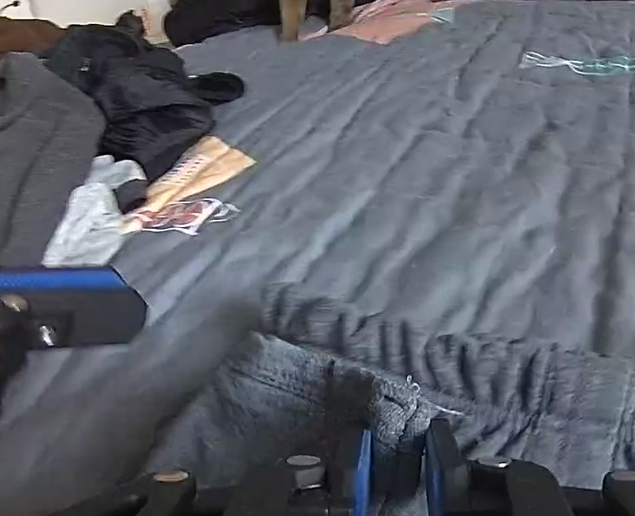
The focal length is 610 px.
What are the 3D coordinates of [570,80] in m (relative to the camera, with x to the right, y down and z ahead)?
(0.234, -0.171, 0.528)

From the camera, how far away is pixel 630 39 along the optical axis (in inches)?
23.91

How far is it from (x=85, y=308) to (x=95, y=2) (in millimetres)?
2031

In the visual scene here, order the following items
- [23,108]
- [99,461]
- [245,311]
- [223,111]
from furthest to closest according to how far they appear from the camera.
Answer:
[223,111] > [23,108] > [245,311] > [99,461]

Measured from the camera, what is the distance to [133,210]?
1.559 feet

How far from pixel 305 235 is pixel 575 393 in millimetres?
221

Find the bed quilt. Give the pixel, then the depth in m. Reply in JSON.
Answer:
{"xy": [485, 162], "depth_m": 0.425}

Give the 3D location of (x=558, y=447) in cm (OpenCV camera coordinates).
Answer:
(8.1, 6.5, 19.1)

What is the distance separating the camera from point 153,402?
0.290 meters

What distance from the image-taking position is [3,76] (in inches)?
19.14

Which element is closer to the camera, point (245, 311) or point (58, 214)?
point (245, 311)

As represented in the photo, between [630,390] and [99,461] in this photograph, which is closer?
[630,390]

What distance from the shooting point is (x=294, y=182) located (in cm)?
45.7

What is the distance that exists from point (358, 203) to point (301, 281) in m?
0.084

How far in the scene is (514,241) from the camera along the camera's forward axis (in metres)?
0.339

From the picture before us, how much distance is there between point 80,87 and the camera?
508mm

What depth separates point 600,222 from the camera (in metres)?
0.336

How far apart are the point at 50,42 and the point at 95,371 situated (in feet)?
2.985
